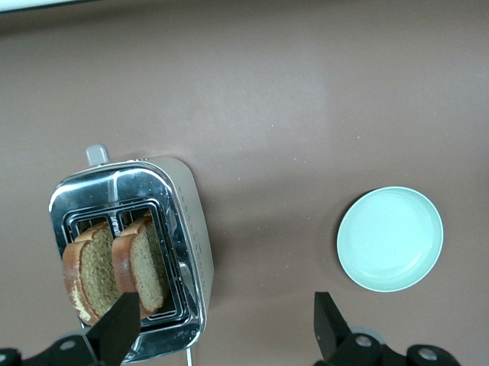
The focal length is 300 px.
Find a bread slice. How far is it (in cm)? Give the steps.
Location: (138, 264)
Edge pixels: (129, 226), (150, 315)
Apparent size = sqrt((150 - 129)^2 + (315 - 226)^2) = 91 px
Actual size ≈ 10.4 cm
Depth = focal length * actual size / apparent size = 300 * 10.4 / 91 = 34.3 cm
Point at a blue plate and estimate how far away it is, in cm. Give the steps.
Location: (391, 229)
Edge pixels: (338, 239), (442, 239)
Apparent size = 442 - 338 = 104 px
Actual size ≈ 19.4 cm
Depth = focal length * actual size / apparent size = 300 * 19.4 / 104 = 56.0 cm
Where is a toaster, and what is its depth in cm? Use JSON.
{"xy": [116, 194], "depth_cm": 33.9}
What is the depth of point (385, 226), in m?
0.55
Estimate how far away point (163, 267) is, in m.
0.39
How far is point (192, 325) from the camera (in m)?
0.37
